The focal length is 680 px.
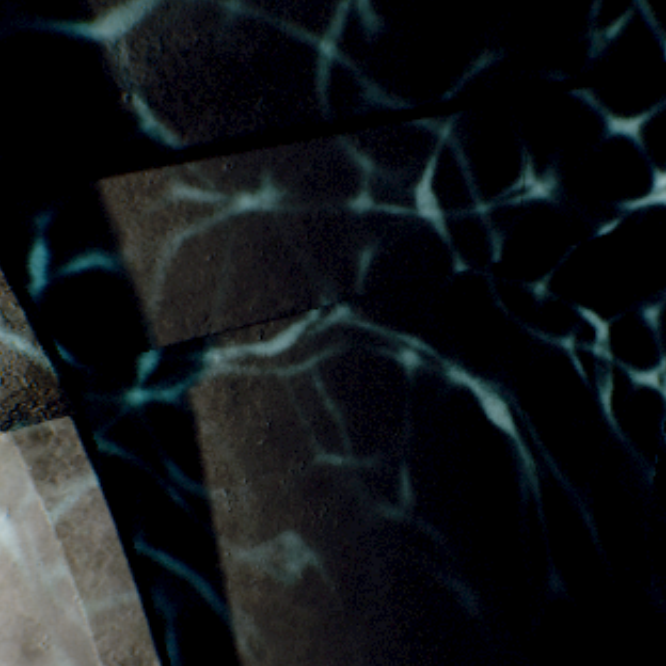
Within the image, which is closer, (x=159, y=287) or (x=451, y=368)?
(x=159, y=287)

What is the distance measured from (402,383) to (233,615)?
1.52m

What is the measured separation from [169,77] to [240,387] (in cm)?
148

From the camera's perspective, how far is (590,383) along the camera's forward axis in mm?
3961

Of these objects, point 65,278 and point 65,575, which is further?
point 65,575

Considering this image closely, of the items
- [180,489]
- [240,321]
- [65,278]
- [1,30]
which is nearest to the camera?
[1,30]

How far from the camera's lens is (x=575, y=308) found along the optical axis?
3871mm

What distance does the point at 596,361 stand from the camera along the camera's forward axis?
396 centimetres

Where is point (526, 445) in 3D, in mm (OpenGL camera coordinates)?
(1152, -676, -3886)

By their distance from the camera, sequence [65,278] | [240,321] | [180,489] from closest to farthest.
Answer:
[65,278]
[240,321]
[180,489]

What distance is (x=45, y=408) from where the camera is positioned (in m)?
3.06

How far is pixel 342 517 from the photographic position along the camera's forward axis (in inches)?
145

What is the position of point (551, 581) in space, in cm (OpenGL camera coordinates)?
(127, -145, -371)

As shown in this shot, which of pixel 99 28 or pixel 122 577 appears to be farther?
pixel 122 577

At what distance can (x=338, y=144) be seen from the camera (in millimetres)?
2891

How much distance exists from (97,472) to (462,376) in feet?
6.34

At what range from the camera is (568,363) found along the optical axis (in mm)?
3922

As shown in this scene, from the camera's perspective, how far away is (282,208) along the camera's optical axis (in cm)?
299

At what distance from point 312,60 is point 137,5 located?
0.65 metres

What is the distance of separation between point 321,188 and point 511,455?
6.31 feet

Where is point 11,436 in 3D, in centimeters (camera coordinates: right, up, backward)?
(-136, -47, -309)

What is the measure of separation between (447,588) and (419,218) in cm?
202

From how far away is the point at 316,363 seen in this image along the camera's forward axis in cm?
358
